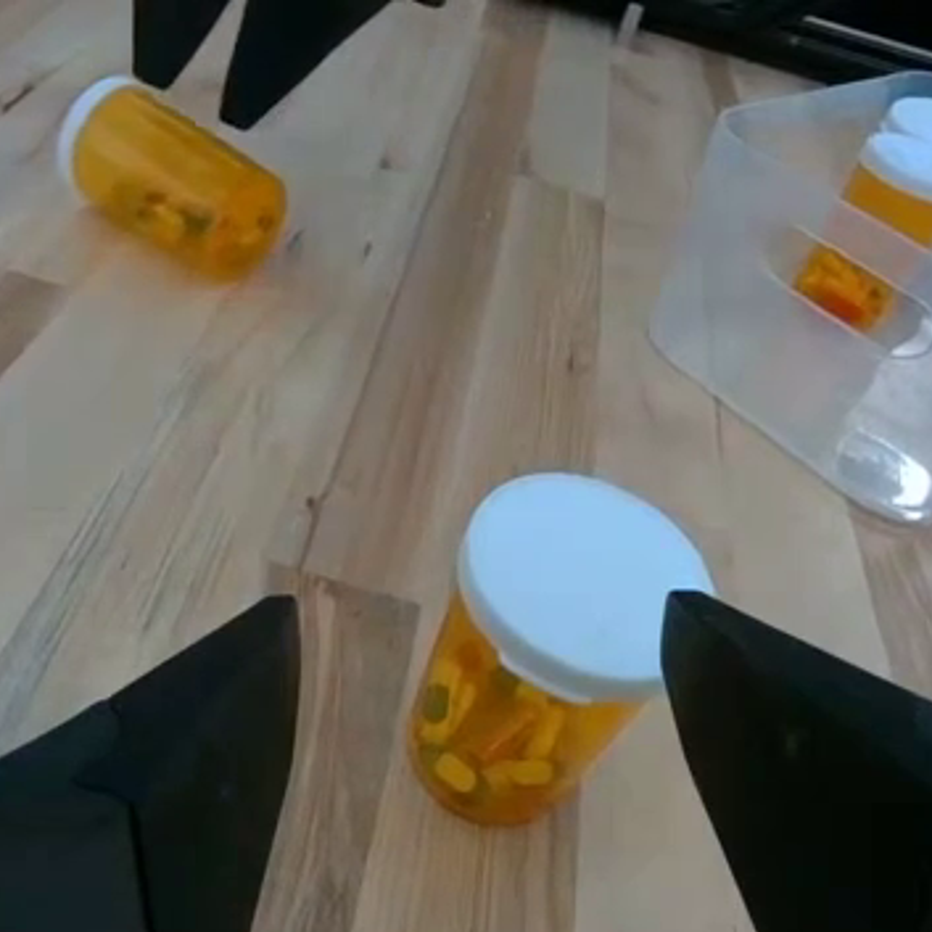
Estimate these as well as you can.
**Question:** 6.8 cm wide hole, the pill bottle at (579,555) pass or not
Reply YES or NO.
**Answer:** YES

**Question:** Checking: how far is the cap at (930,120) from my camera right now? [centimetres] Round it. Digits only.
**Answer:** 35

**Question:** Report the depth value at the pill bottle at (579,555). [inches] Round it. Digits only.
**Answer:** 6

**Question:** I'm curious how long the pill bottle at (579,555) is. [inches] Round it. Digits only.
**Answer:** 3

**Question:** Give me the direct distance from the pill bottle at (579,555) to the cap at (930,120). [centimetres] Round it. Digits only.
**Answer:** 31

